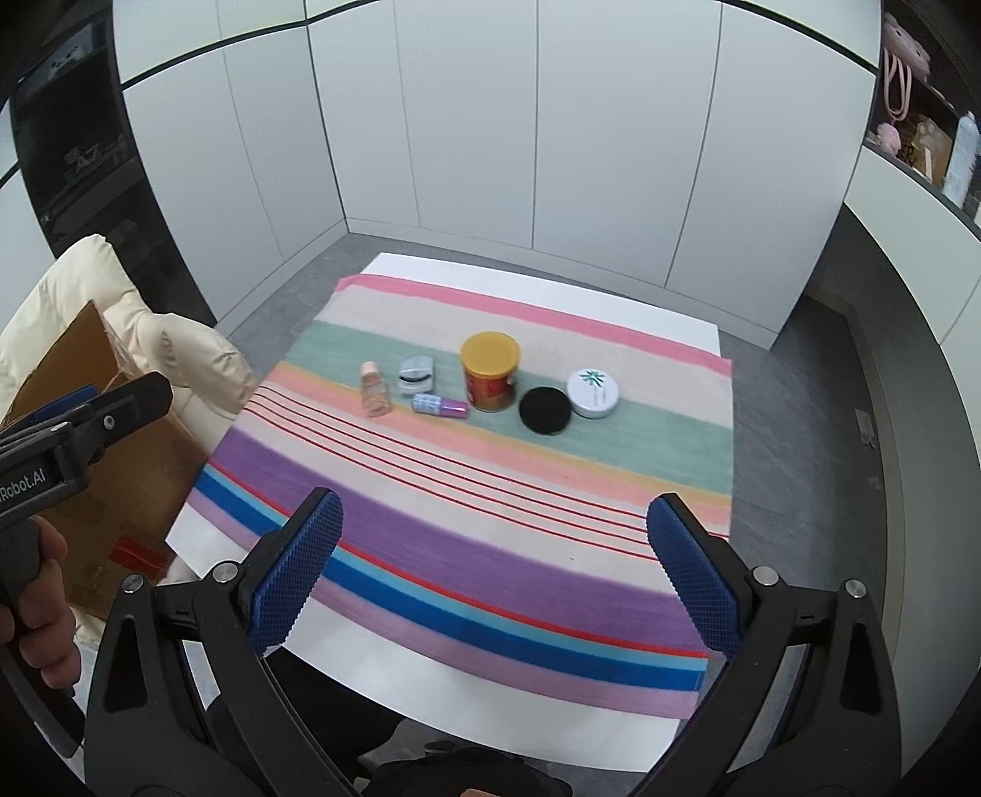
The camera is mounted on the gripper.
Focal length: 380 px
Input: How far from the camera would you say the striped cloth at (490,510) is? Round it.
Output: 33 centimeters.
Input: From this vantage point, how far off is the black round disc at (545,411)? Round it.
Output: 38 centimeters.
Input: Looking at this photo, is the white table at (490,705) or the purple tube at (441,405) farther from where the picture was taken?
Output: The purple tube.
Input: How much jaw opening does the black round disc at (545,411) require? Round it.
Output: 5 centimeters.
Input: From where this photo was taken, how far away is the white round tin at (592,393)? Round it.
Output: 38 centimeters.
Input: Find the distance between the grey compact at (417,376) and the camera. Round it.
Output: 40 centimeters.
